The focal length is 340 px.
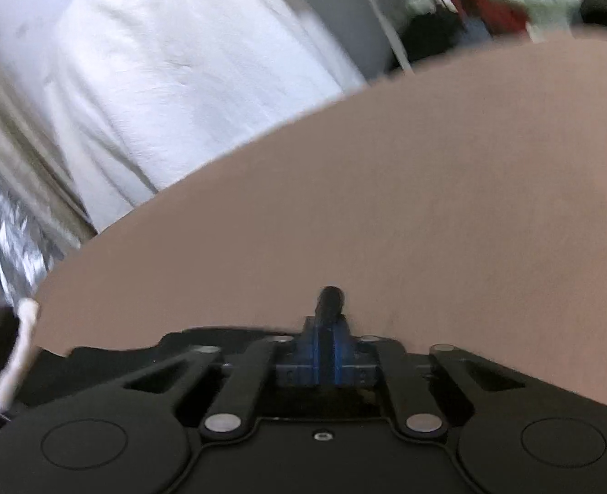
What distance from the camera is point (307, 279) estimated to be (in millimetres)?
205

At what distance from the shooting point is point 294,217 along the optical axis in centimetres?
26.6

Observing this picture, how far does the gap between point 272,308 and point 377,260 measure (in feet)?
0.229

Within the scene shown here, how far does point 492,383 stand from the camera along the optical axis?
0.227 feet

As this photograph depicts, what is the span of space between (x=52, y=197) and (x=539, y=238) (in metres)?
1.455

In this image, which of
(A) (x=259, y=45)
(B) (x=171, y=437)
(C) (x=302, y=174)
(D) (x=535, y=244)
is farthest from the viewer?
(A) (x=259, y=45)

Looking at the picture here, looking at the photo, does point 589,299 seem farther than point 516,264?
No

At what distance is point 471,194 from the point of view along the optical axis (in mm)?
179

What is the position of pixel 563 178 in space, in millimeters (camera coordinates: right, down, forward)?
(146, -39, 148)

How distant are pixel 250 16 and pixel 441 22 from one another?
0.416 m

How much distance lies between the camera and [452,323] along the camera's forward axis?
13.3 cm

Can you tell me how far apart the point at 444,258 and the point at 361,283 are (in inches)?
1.83

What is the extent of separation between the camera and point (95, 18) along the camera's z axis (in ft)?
1.852

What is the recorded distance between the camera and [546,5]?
463 mm

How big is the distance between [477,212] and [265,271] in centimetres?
14.3

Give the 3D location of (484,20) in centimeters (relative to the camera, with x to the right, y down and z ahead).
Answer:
(40.2, -51.8, 56.4)

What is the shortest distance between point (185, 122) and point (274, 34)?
0.874ft

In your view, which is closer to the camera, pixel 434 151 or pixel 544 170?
pixel 544 170

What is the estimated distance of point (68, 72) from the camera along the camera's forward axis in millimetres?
636

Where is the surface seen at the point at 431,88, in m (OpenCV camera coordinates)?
(0.132, -0.166, 0.310)

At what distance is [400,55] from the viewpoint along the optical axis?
0.689 metres

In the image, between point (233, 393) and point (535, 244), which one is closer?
point (233, 393)

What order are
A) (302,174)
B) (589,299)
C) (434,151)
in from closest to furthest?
1. (589,299)
2. (434,151)
3. (302,174)
